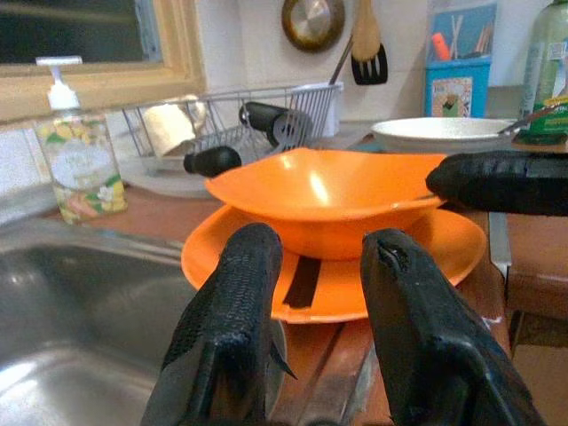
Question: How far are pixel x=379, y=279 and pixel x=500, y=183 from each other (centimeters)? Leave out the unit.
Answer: 13.8

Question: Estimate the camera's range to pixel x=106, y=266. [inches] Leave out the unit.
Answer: 13.8

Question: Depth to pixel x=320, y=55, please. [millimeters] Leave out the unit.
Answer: 816

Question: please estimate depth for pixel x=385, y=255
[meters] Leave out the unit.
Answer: 0.082

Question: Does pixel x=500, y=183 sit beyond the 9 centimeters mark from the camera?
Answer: Yes

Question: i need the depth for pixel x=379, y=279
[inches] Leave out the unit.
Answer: 3.3

